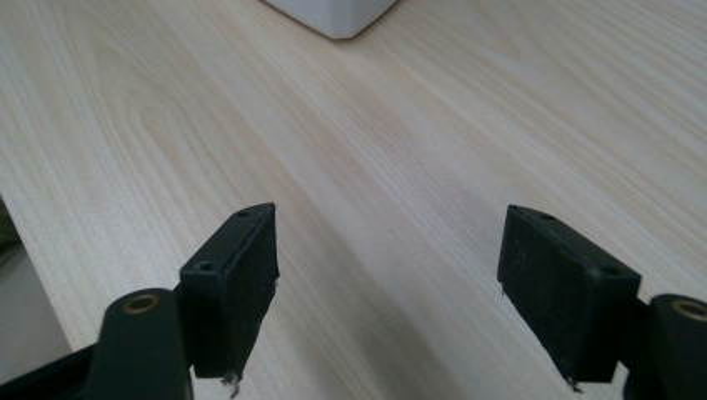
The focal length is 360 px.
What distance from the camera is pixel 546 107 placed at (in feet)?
0.583

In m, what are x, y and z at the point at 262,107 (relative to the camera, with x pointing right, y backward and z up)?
(-0.044, -0.177, 0.045)

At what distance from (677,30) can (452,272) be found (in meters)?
0.189

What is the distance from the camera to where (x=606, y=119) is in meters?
0.175

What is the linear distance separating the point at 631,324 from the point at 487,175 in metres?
0.102

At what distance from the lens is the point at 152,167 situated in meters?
0.164

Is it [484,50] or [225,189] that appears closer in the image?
[225,189]

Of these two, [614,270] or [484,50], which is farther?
[484,50]

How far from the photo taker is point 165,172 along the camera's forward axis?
0.536 ft

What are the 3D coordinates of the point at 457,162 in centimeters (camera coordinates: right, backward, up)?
(4.8, -16.6, 1.7)

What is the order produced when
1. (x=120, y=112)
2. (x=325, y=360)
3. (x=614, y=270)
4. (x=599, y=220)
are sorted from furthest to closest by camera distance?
1. (x=120, y=112)
2. (x=599, y=220)
3. (x=325, y=360)
4. (x=614, y=270)

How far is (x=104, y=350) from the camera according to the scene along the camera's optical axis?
0.181 feet

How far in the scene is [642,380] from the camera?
6.1 cm

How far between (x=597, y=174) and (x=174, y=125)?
0.652ft

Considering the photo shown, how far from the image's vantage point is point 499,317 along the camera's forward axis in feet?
0.459

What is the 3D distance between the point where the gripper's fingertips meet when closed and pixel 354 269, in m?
0.042

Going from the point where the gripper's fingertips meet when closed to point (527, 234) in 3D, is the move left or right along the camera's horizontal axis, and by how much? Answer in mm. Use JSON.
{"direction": "right", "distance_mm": 33}

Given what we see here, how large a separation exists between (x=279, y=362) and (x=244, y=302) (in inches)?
2.73

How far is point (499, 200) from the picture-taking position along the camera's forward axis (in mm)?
159

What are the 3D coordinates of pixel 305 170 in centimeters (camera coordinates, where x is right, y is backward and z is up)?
(-2.1, -16.4, 1.3)

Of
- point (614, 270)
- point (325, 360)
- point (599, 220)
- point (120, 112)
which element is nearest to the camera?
point (614, 270)

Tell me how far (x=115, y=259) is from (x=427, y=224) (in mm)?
130

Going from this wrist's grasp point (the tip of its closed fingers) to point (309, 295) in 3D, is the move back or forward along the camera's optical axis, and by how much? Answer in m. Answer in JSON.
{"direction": "forward", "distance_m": 0.030}

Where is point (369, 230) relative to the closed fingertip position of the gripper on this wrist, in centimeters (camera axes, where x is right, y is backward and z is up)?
(-0.2, -4.1, -0.7)

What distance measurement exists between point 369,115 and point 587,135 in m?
0.104

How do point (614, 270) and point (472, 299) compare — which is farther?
point (472, 299)

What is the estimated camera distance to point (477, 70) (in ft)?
0.610
